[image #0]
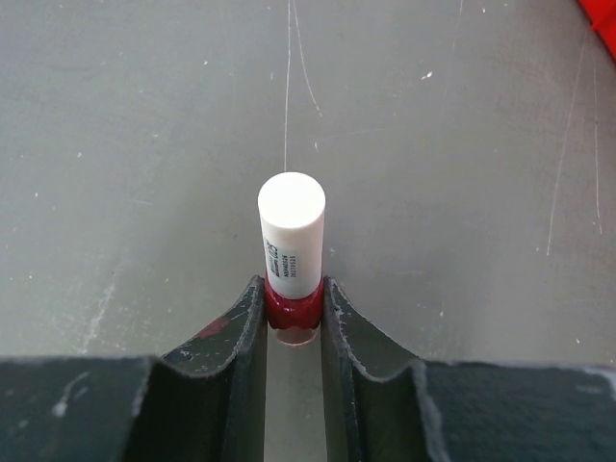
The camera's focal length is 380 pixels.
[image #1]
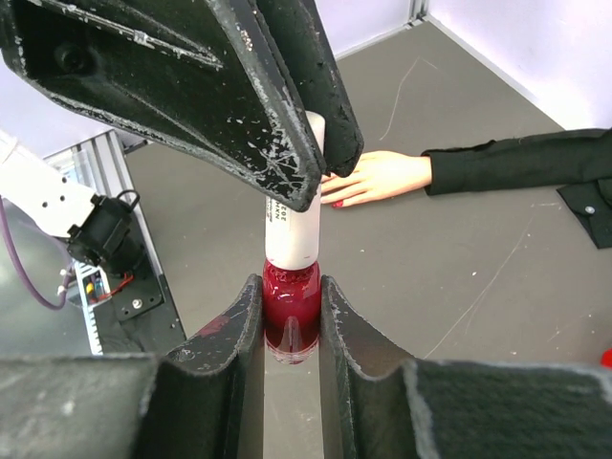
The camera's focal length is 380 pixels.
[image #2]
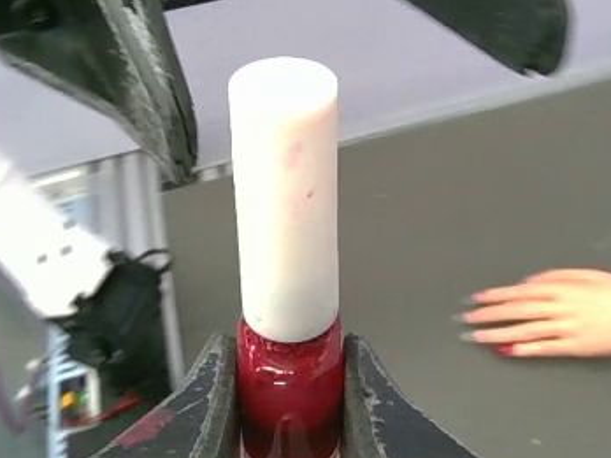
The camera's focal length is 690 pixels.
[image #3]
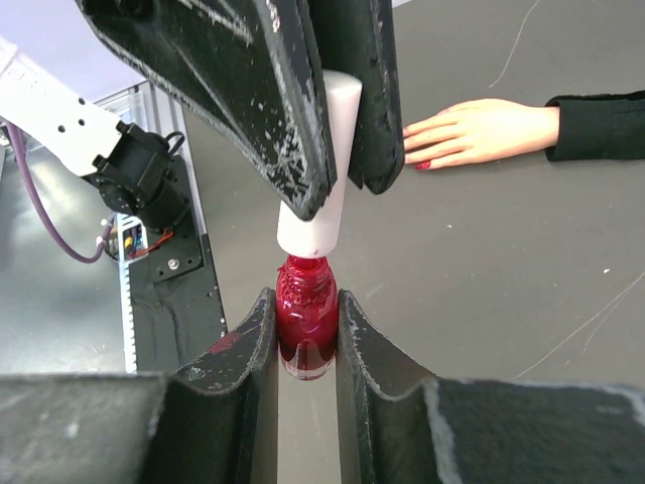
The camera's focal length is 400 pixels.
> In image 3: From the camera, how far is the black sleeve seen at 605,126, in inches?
16.6 inches.
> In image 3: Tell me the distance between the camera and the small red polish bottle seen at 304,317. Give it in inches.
4.5 inches.
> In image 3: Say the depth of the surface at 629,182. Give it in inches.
17.1 inches.
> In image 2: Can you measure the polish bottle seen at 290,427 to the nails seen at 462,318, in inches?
21.9 inches.
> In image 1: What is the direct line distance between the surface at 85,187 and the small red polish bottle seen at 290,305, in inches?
17.4 inches.
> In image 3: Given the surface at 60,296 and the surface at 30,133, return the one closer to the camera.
The surface at 30,133.
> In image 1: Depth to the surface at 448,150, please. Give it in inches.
22.7 inches.
